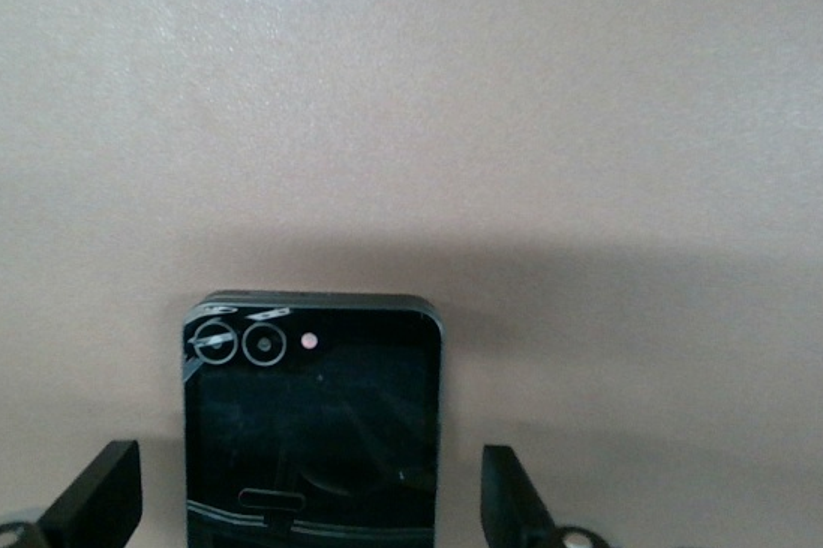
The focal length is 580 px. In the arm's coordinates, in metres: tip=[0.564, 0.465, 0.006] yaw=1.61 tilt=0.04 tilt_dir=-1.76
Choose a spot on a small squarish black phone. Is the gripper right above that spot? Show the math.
Small squarish black phone: at (314, 442)
Going straight down, the gripper lands at: (316, 458)
Offset right in the image ≈ -0.001 m
Offset up in the image ≈ 0.006 m
Image right, in the arm's axes = (cos(yaw), sin(yaw)) = (cos(1.61), sin(1.61)) = (-0.039, 0.999)
Image up, in the arm's axes = (-sin(yaw), cos(yaw)) = (-0.999, -0.039)
Move = offset right * image right + offset up * image up = -0.001 * (-0.039, 0.999) + 0.006 * (-0.999, -0.039) = (-0.006, -0.001) m
Goal = tip + move = (0.564, 0.465) + (-0.006, -0.001) = (0.558, 0.464) m
Distance to move = sqrt((-0.006)^2 + (-0.001)^2) = 0.006 m
Lined up (within 0.02 m)? 0.006 < 0.02, so yes
